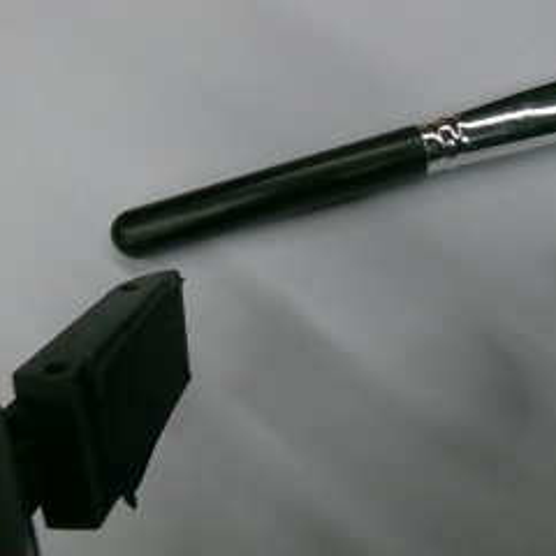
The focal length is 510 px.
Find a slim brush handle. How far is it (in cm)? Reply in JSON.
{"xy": [360, 167], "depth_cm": 11.4}
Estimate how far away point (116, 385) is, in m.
0.069
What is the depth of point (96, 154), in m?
0.129
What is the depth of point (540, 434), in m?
0.113
